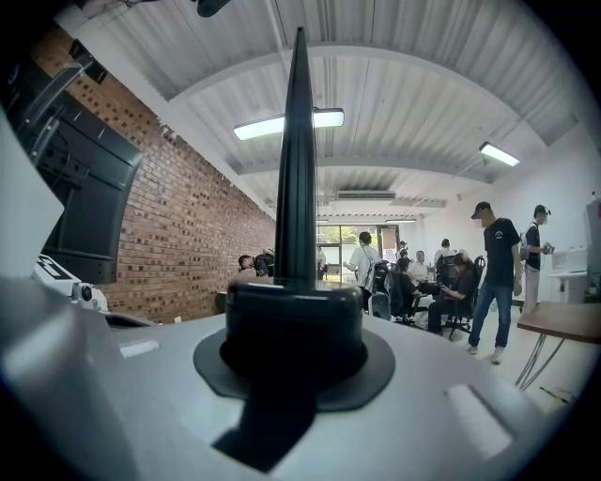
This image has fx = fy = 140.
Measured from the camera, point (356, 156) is 2.0 m away.
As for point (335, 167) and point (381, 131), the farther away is point (335, 167).
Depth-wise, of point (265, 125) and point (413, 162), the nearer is point (265, 125).
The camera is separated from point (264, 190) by 3.1 m.
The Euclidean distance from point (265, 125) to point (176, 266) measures 1.6 m.
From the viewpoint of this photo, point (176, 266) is 1.1 m away.
